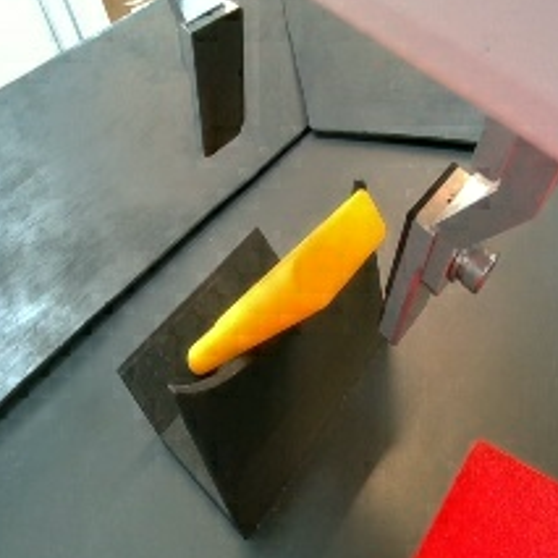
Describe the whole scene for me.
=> A long yellow piece rests on a dark, angular holder on a grey surface. Two gripper fingers come in from the top and the right, and part of a red object shows in the bottom right corner. Dark panels stand behind the holder, with a bright area at the top left.
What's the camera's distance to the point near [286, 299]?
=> 0.128 m
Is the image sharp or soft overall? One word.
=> Soft
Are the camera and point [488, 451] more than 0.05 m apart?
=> yep
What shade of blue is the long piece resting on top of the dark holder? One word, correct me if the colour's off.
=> Yellow
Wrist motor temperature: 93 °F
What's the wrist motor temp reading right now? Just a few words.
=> 93 °F
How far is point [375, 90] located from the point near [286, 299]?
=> 0.336 m
